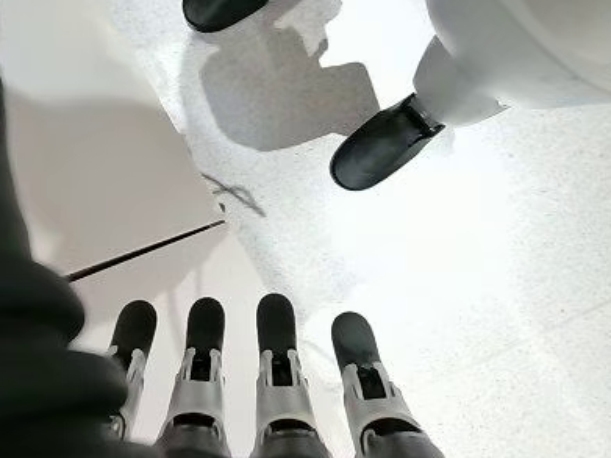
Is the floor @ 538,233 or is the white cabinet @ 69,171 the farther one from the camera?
The floor
